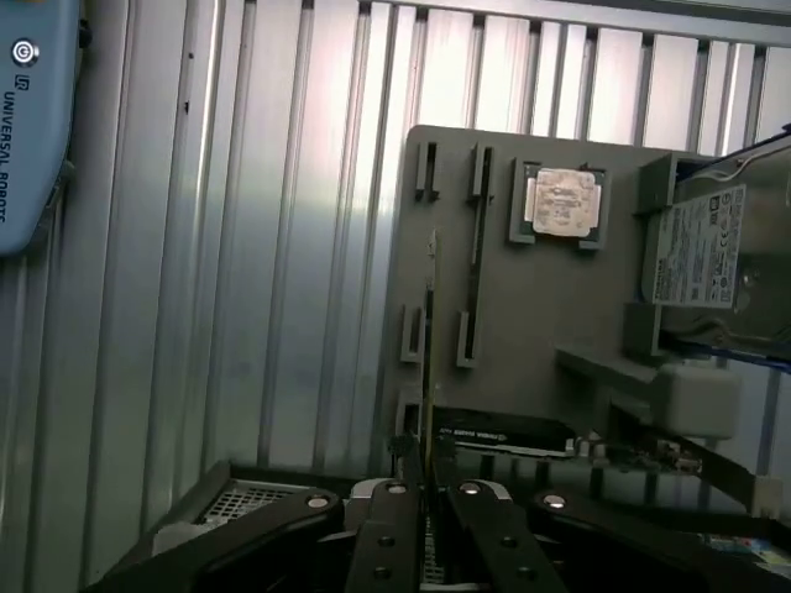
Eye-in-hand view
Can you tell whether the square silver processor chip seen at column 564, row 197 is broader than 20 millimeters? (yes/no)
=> yes
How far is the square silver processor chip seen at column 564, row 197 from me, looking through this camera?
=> 32.0 centimeters
